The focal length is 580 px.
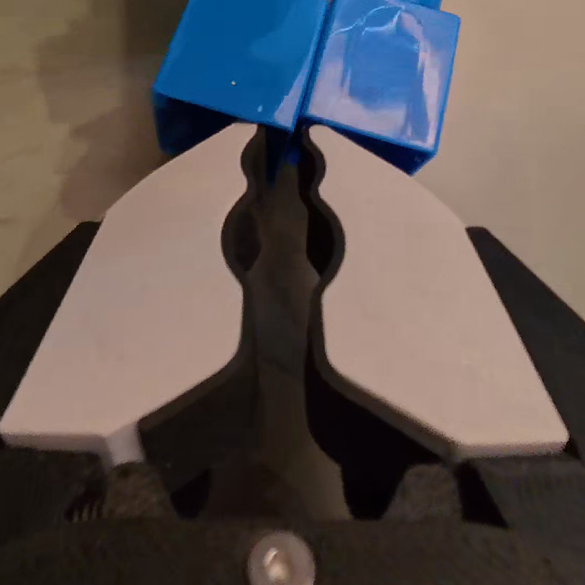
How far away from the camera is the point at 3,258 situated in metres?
0.145

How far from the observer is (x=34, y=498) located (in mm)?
64

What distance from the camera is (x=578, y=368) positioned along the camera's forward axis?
7.7 centimetres

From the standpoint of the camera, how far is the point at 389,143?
13.0 cm

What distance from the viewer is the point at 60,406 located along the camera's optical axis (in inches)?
2.81

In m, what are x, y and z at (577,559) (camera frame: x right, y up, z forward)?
(0.027, -0.024, 0.062)

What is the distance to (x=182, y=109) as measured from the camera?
134 millimetres

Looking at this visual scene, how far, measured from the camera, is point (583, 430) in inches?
2.82

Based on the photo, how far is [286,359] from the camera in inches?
5.96

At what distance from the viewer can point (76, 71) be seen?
14.9 cm
